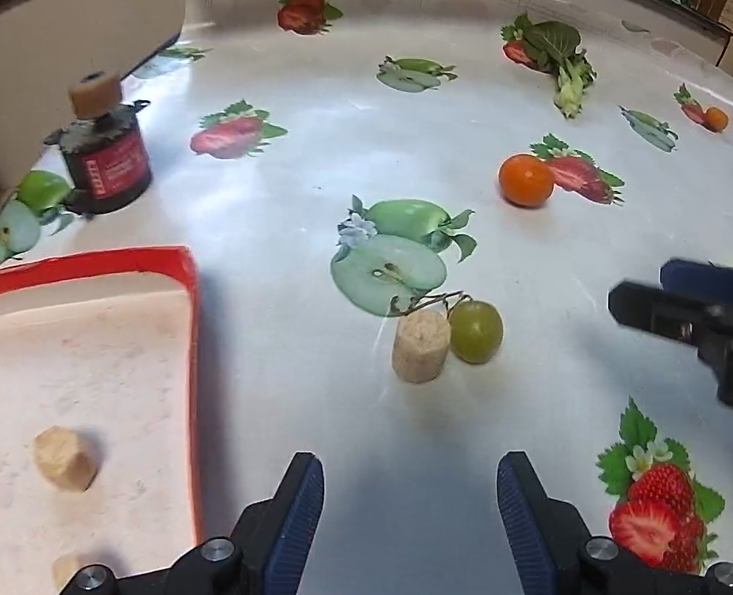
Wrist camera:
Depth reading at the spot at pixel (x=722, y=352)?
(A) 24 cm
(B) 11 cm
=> (B)
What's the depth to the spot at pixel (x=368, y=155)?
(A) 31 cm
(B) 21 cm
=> (A)
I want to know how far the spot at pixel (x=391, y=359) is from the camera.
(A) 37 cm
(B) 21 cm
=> (B)
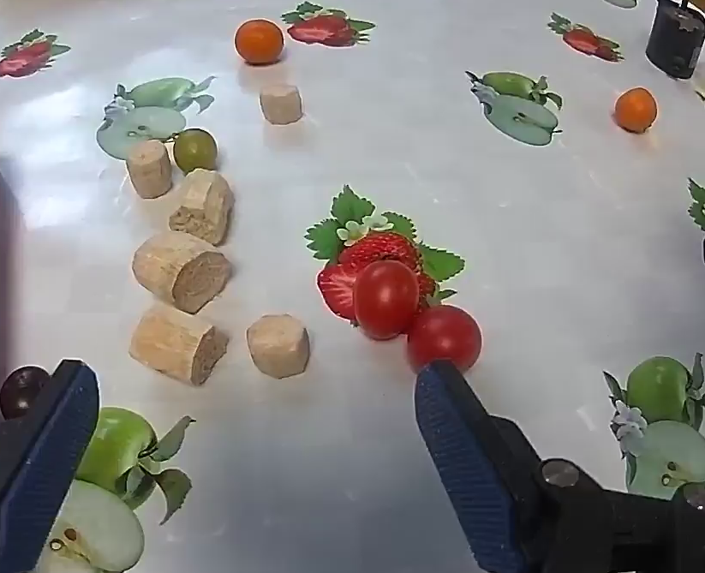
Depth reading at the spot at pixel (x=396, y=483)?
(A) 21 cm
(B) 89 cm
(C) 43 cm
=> (A)
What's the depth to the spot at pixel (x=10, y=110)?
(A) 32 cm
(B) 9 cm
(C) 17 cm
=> (A)
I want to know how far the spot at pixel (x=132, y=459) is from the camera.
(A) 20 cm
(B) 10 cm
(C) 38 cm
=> (A)
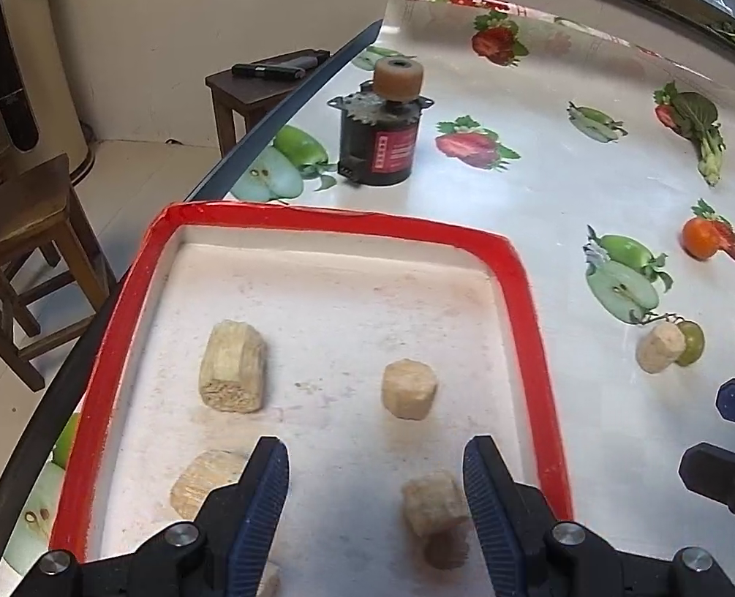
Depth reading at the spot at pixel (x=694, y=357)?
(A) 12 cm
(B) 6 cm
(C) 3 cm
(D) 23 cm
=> (D)
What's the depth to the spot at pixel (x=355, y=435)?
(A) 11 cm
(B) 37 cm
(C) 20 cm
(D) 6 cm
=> (C)
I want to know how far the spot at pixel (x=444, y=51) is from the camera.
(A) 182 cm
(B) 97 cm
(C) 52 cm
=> (C)
